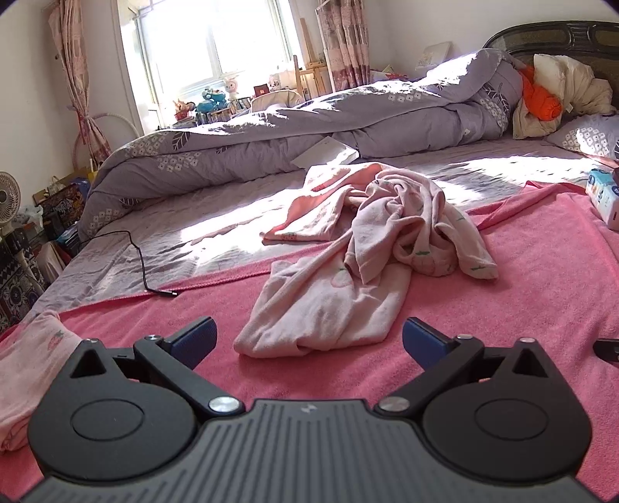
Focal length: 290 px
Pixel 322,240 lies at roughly 41 centimeters from the camera.
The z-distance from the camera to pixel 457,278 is 27 centimeters.
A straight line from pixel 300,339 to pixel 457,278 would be 17 centimeters long.
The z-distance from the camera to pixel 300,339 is 22 centimeters.
